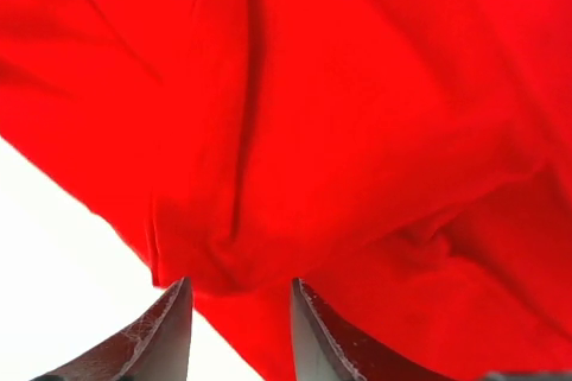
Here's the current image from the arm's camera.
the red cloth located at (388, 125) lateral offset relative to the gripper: Right by 2.2 inches.
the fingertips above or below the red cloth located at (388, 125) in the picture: Below.
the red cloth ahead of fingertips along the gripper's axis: 2.4 inches.
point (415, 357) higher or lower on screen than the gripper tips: Lower.
